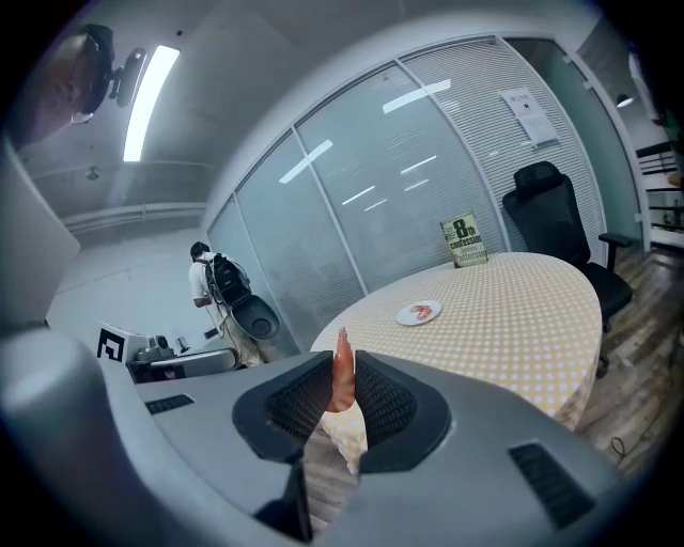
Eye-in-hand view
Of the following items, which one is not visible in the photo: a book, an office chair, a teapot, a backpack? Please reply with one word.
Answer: Teapot
Relative to the camera, is pixel [235, 141] farther off than pixel [429, 326]?
Answer: Yep
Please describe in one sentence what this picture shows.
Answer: A gripper holds a pinkish-orange item in an office with glass partitions, near a table with a checked cloth on which a small plate and a book are placed, while a person wearing a backpack stands in the background.
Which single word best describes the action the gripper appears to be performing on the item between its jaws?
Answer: Grasping
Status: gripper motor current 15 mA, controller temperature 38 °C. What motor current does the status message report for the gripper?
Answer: The reported gripper motor current is 15 mA.
What is the direct line distance between the slim orange shrimp at [343, 365] and pixel [277, 191]?
Answer: Approx. 66.5 inches
What depth does the camera see the slim orange shrimp at [343, 365] at?
Answer: Approx. 4.2 inches
